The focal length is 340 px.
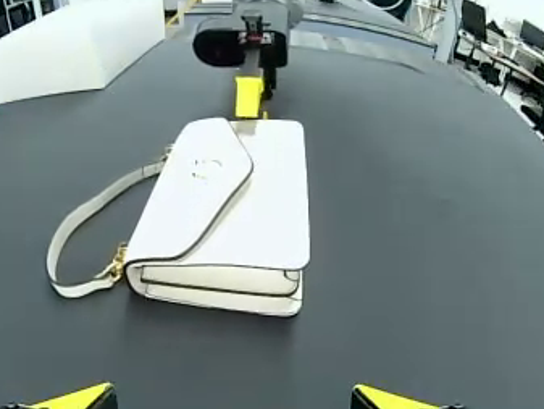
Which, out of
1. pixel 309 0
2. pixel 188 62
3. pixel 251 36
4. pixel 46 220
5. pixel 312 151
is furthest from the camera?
pixel 309 0

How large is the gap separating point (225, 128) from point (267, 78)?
0.12 meters

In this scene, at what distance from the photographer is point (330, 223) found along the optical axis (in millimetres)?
350

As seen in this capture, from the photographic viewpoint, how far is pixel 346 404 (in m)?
0.21

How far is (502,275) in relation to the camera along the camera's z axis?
1.069 feet

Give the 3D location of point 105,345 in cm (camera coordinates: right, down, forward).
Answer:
(-12.9, 10.6, 22.7)

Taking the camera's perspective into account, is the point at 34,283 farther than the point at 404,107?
No

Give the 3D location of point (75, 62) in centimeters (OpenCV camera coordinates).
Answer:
(-35.7, -29.3, 53.7)

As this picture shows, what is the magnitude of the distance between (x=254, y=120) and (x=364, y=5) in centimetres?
210.3

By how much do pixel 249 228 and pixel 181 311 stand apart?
0.09 metres

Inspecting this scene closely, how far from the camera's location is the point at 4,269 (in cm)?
26.7

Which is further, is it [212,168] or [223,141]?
[223,141]

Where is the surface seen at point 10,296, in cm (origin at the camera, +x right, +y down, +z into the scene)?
(-24.6, 7.5, 24.5)

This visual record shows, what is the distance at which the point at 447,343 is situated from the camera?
0.26m

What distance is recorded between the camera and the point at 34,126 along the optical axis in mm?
488

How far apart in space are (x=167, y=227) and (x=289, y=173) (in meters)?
0.12

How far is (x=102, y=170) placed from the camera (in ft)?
1.29

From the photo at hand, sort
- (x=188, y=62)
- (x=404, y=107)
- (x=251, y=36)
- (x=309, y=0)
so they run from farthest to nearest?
(x=309, y=0)
(x=188, y=62)
(x=404, y=107)
(x=251, y=36)

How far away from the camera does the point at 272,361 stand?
234 millimetres

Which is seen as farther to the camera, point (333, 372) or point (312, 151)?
point (312, 151)

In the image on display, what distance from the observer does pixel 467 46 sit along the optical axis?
81.39 inches

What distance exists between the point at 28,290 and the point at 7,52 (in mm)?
568

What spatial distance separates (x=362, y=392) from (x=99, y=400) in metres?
0.08
